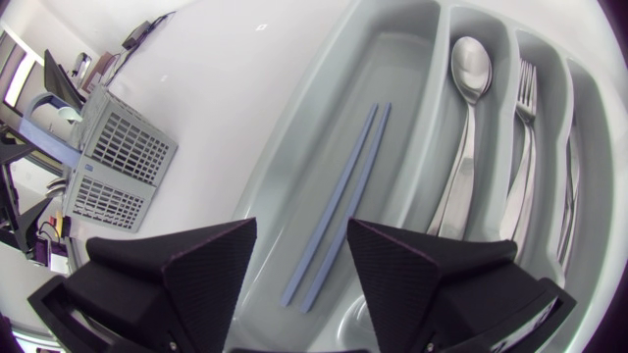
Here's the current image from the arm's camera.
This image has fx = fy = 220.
(1) Is the surface at (x=191, y=192) farther from the camera than the spoon at (x=472, y=74), or is it the other way around?
Solution: The farther one is the surface at (x=191, y=192).
(2) Distance of the surface at (x=173, y=107) from the lens?
Solution: It's about 302 mm away.
(3) depth of the surface at (x=260, y=129)
Solution: The depth is 216 mm.
(4) How far is the surface at (x=456, y=156) from where the picture was taken?
Solution: 135 mm, roughly.
(5) Range to the surface at (x=222, y=189)?
Solution: The camera is 205 mm from the surface at (x=222, y=189).
(6) Depth of the surface at (x=407, y=239) from the viewer?
Solution: 66 mm.
(7) Depth reading at the surface at (x=222, y=330)?
Solution: The camera is 72 mm from the surface at (x=222, y=330).
